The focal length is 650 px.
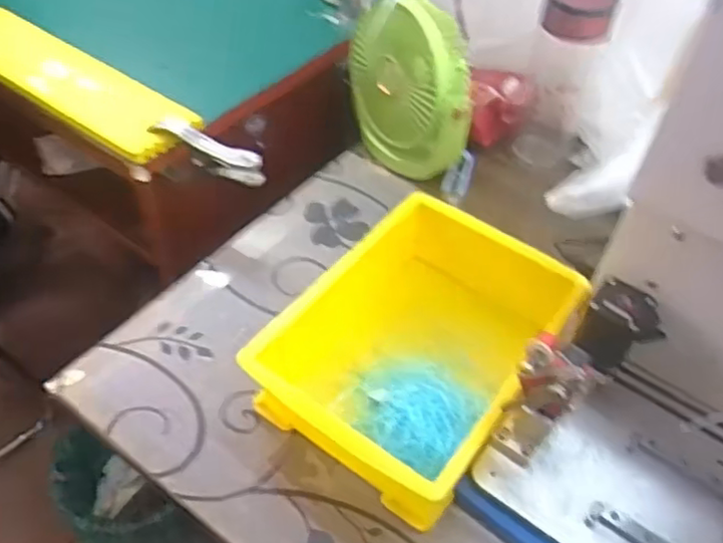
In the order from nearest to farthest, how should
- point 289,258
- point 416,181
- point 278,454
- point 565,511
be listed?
point 565,511 → point 278,454 → point 289,258 → point 416,181

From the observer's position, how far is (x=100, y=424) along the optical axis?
0.52 metres

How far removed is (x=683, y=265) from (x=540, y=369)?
15.1 centimetres

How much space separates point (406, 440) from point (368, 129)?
1.243 feet

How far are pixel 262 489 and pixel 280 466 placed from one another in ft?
0.07

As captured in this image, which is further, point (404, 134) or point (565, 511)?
point (404, 134)

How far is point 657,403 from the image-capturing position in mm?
490

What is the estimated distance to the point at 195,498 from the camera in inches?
18.82

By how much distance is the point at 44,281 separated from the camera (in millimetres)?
1512

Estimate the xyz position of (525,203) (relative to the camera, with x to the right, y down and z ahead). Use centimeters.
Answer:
(20.4, -8.5, 79.9)

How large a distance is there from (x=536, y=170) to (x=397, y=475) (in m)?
0.48

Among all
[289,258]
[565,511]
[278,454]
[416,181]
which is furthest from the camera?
[416,181]

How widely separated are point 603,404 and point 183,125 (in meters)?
0.46

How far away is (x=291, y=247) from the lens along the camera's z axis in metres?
0.64

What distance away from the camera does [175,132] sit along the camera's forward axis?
620 millimetres

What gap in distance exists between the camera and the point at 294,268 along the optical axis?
0.63m

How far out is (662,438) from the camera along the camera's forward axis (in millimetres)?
479

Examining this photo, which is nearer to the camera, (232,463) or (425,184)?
(232,463)

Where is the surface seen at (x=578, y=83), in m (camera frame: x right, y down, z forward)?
(0.224, -0.194, 0.668)

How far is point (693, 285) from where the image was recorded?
463 millimetres

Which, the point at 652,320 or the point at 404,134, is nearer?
the point at 652,320

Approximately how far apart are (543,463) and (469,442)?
7.6 centimetres

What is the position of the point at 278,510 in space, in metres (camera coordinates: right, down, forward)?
(-0.061, 0.174, 0.470)
